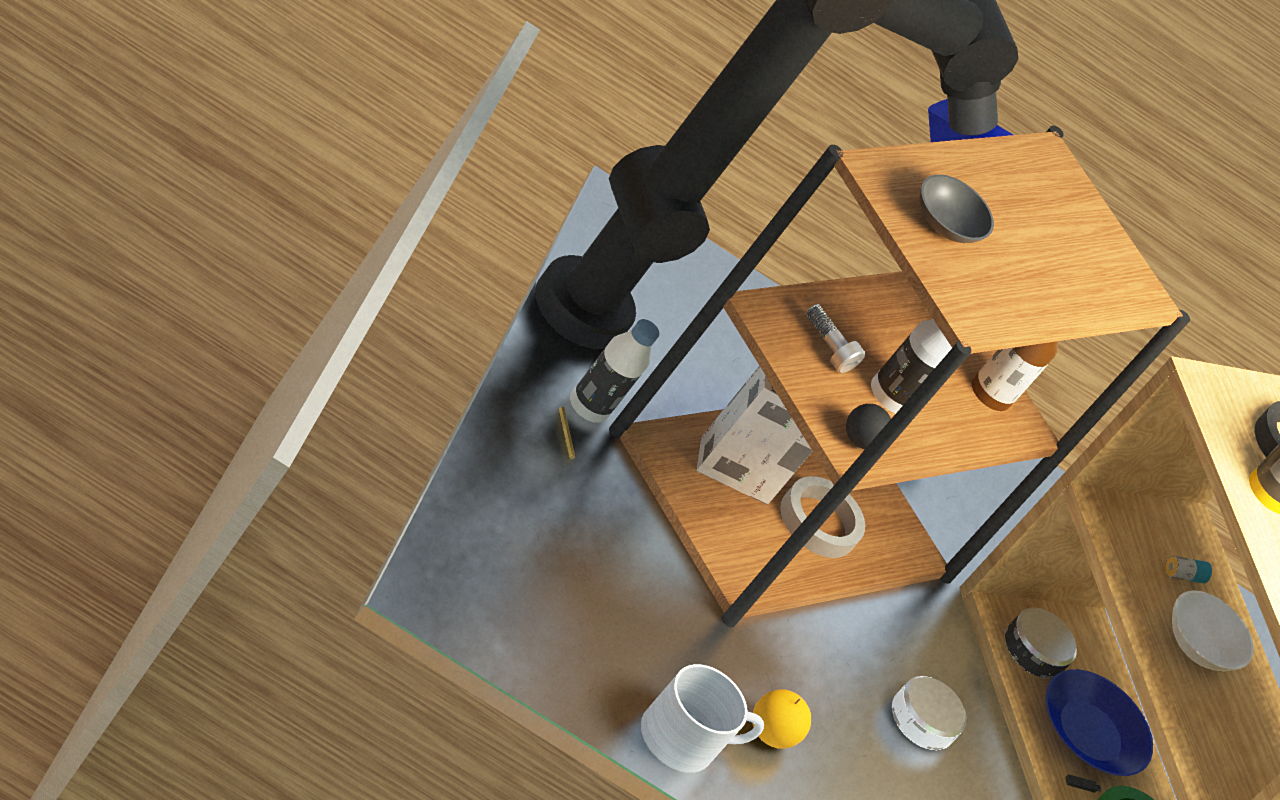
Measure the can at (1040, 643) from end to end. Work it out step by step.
True span ≈ 8.4 cm
Endpoints: (1015, 618), (1065, 668)
Span in pixels = √((1065 - 1015)² + (668 - 618)²) = 71 px
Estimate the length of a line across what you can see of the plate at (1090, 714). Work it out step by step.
True span ≈ 15.1 cm
Endpoints: (1053, 677), (1144, 768)
Span in pixels = √((1144 - 1053)² + (768 - 677)²) = 129 px
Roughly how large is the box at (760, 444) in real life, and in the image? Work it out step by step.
True span ≈ 11.0 cm
Endpoints: (721, 413), (794, 472)
Span in pixels = √((794 - 721)² + (472 - 413)²) = 94 px
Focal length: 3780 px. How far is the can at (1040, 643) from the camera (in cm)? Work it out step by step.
Depth = focal length × true span / span in pixels = 3780 × 8.4 / 71 = 447.2 cm
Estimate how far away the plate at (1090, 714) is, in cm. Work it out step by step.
Depth = focal length × true span / span in pixels = 3780 × 15.1 / 129 = 442.5 cm
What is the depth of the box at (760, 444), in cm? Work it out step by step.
Depth = focal length × true span / span in pixels = 3780 × 11.0 / 94 = 442.3 cm
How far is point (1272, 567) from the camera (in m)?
4.129
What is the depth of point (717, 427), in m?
4.442
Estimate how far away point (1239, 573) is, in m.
5.977
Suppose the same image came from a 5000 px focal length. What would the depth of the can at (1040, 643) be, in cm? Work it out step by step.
Depth = focal length × true span / span in pixels = 5000 × 8.4 / 71 = 591.5 cm
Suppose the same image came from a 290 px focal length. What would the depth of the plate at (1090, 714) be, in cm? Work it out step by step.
Depth = focal length × true span / span in pixels = 290 × 15.1 / 129 = 33.9 cm
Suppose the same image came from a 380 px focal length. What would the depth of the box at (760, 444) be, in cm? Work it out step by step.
Depth = focal length × true span / span in pixels = 380 × 11.0 / 94 = 44.5 cm
